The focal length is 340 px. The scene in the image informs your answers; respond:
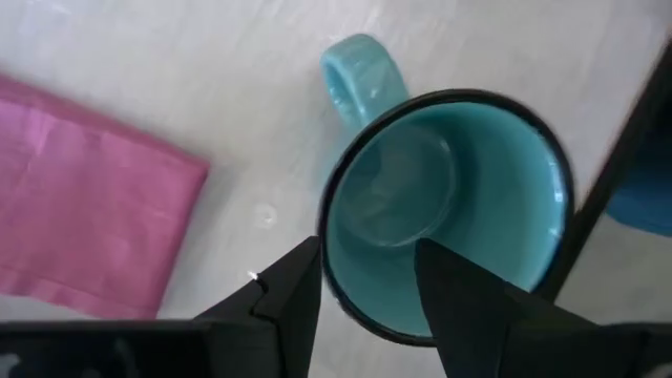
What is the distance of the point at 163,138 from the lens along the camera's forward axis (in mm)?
210

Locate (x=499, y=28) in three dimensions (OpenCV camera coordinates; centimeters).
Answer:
(11.1, -11.3, 23.3)

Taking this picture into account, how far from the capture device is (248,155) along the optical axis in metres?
0.223

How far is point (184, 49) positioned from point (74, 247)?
139 millimetres

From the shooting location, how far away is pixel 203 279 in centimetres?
24.0

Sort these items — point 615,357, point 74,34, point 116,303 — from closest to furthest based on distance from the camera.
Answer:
1. point 615,357
2. point 74,34
3. point 116,303

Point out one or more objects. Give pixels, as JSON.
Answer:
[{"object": "handle", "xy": [357, 68]}]

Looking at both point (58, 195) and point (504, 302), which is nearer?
point (504, 302)

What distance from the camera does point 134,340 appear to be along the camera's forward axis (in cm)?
3.5

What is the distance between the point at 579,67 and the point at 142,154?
31.0cm

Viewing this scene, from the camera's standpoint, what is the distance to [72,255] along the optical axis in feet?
0.687

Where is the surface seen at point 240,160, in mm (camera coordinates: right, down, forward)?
(-64, -21, 223)

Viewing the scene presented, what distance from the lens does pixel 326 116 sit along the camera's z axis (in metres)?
0.226

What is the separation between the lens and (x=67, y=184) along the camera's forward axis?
19.7 cm

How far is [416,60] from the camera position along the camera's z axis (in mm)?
228

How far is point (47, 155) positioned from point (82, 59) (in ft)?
0.192

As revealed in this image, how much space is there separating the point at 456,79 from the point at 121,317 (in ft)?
0.930

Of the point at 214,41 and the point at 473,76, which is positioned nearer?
the point at 214,41
